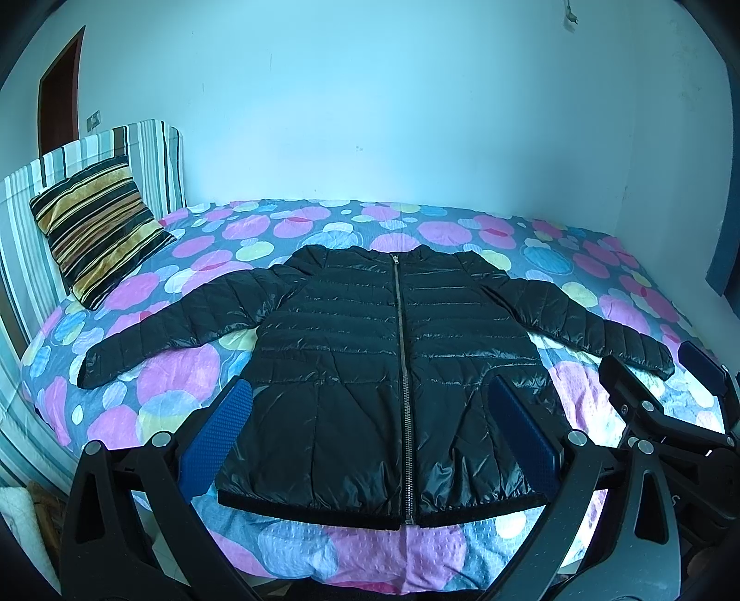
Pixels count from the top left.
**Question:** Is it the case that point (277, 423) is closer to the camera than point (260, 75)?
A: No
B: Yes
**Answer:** B

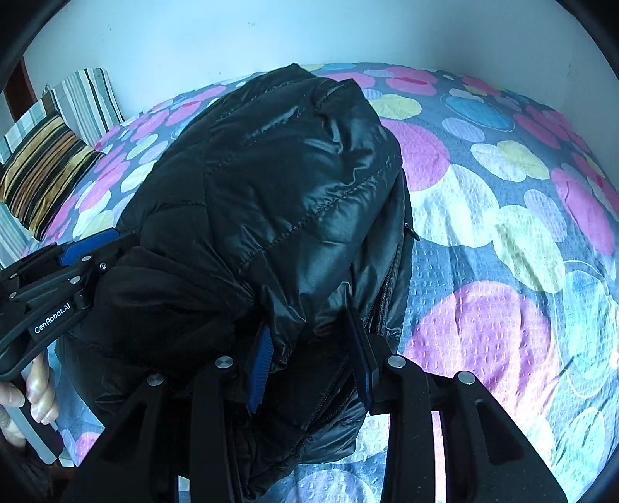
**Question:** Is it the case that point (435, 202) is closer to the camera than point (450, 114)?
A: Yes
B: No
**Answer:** A

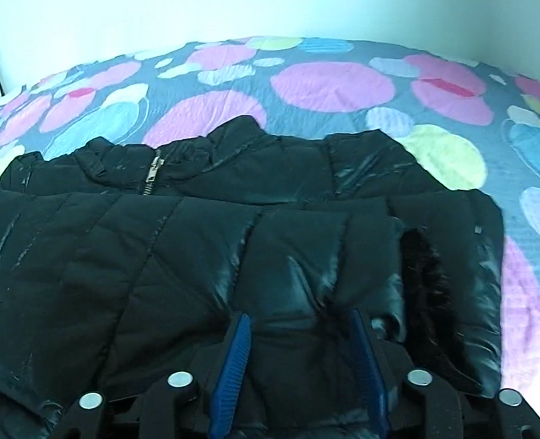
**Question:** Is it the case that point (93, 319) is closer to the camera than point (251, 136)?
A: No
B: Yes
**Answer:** B

